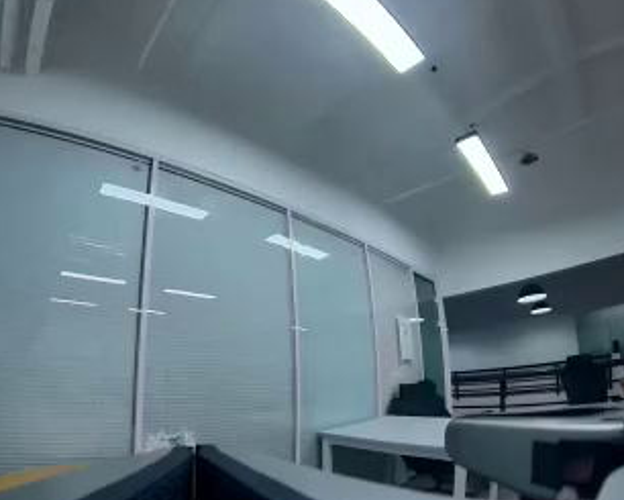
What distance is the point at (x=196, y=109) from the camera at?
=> 2.016 meters
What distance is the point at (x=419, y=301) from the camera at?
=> 4.112 meters
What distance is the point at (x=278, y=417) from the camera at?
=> 1.784 meters
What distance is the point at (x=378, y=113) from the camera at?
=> 3.111 meters
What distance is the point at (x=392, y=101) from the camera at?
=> 3.010 meters
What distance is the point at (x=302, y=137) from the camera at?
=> 2.973 meters
